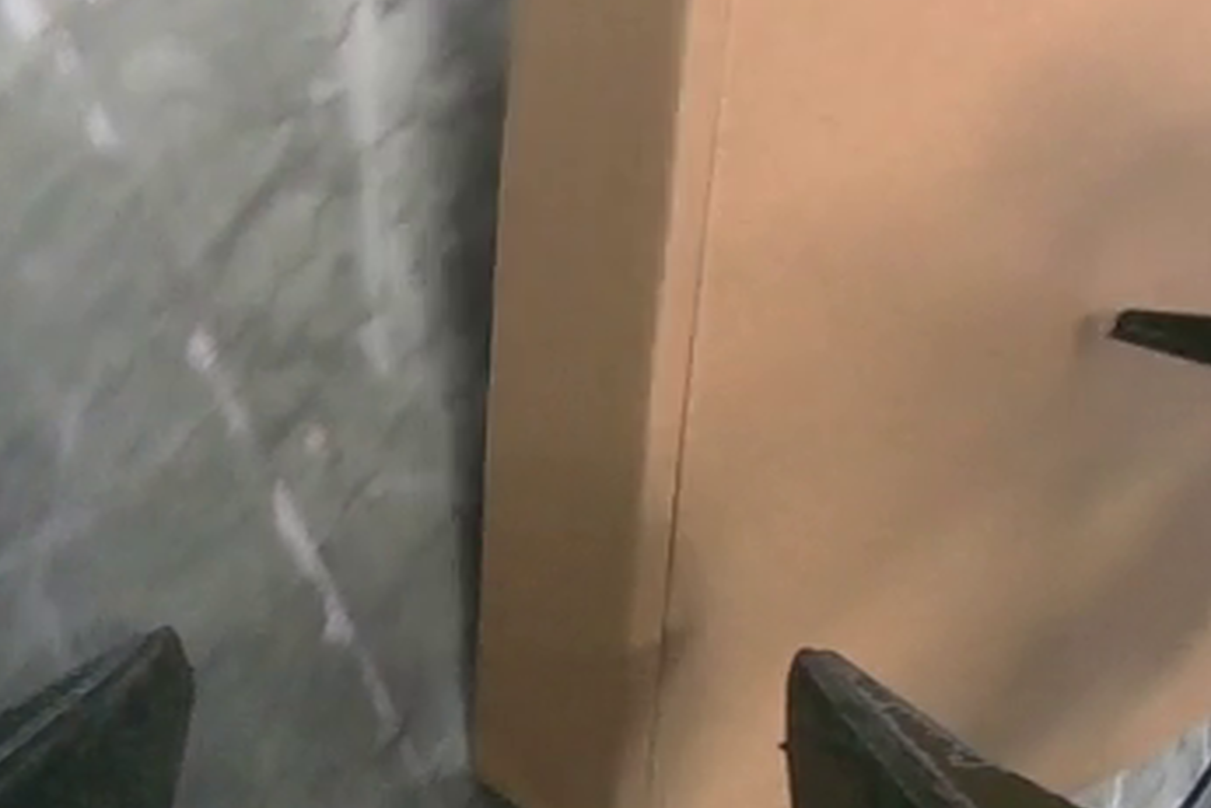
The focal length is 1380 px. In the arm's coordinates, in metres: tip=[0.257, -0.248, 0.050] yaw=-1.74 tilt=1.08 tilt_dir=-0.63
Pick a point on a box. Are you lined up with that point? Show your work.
Box: at (908, 68)
Going straight down, the gripper lands at: (304, 651)
Gap right in the image ≈ 0.049 m
Gap up in the image ≈ 0.074 m
Image right, in the arm's axes = (cos(yaw), sin(yaw)) = (cos(-1.74), sin(-1.74)) = (-0.168, -0.986)
Image up, in the arm's axes = (-sin(yaw), cos(yaw)) = (0.986, -0.168)
Move = gap right · image right + gap up · image up = 0.049 · (-0.168, -0.986) + 0.074 · (0.986, -0.168) = (0.065, -0.061) m
Goal = tip + move = (0.257, -0.248) + (0.065, -0.061) = (0.322, -0.309) m
Length of the move = √(0.065² + (-0.061)²) = 0.089 m
Lined up (within 0.02 m)? 0.089 ≥ 0.02, so no
